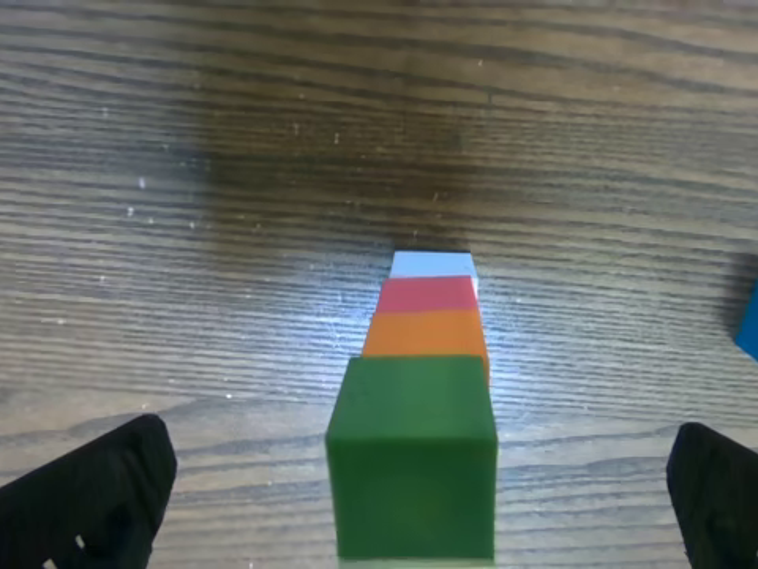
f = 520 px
Input: Give the pixel coordinates of the pale cube. Return JSON.
Output: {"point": [435, 263]}
